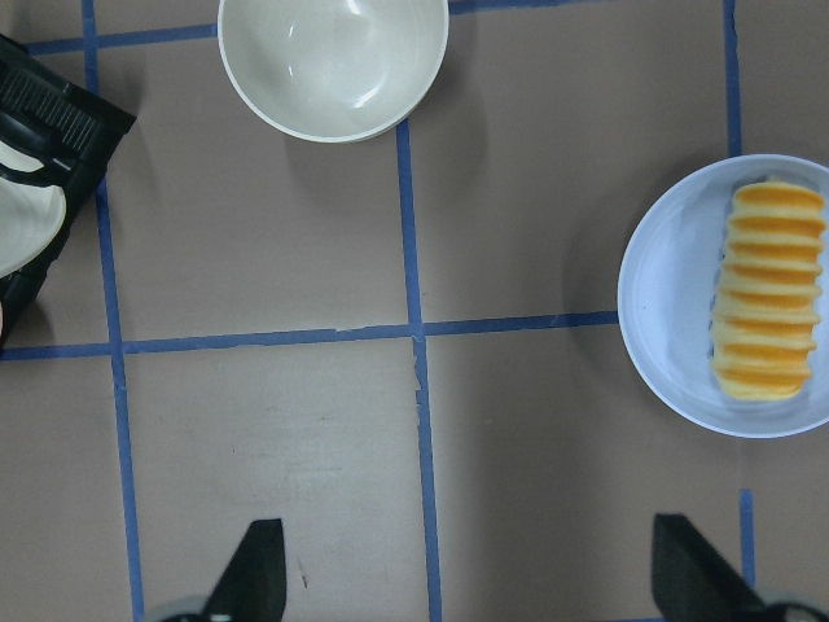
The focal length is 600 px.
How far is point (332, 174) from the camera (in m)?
0.46
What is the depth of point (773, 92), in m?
0.44
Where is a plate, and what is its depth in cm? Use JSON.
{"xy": [675, 246], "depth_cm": 44.6}
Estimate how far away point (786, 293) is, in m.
0.40
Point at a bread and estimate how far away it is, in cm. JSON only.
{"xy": [764, 318], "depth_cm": 40.2}
